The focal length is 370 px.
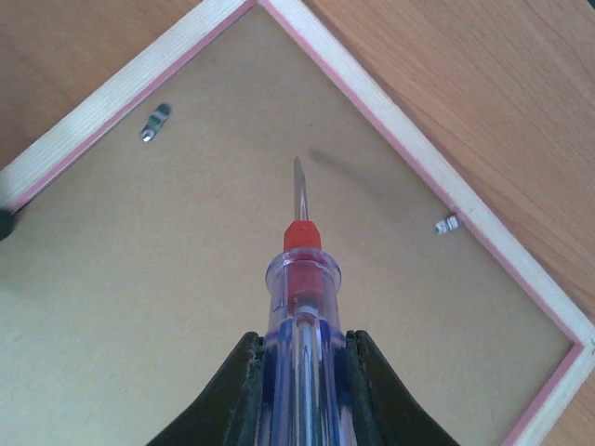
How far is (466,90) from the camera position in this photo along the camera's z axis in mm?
253

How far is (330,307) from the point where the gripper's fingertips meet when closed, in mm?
13

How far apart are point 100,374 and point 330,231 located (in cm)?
15.5

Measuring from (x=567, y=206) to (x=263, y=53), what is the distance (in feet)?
0.799

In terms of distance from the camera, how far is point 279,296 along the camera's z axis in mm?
105

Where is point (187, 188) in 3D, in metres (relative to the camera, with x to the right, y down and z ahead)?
(-0.064, -0.019, 0.212)

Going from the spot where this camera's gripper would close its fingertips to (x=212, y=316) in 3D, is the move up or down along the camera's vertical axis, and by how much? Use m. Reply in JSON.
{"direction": "down", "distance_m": 0.023}

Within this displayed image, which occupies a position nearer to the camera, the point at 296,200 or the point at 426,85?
the point at 296,200

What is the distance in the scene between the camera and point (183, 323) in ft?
0.689

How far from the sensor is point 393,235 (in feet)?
0.781

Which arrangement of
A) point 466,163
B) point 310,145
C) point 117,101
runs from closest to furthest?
1. point 117,101
2. point 310,145
3. point 466,163

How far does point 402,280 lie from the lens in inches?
9.38

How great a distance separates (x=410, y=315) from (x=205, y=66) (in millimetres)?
203

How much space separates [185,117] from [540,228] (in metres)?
0.255

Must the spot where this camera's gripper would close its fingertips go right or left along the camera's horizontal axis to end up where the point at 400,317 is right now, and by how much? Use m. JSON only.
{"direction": "right", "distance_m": 0.066}

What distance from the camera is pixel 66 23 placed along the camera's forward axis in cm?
20.4

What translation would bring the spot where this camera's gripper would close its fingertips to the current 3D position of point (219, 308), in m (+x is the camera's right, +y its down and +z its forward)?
(-0.047, 0.019, 0.119)

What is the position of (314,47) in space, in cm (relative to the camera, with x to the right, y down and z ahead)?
(1.1, -10.8, 22.6)

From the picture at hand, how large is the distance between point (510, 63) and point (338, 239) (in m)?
0.182

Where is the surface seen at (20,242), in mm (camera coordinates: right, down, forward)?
(-149, 12, 194)

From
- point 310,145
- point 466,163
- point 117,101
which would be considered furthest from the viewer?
point 466,163

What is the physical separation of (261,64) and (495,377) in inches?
10.31

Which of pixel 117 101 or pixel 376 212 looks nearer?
pixel 117 101

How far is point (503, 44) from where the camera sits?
26.0 centimetres

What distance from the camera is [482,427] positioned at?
24.7 cm

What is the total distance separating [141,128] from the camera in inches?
8.19

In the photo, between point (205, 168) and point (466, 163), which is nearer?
point (205, 168)
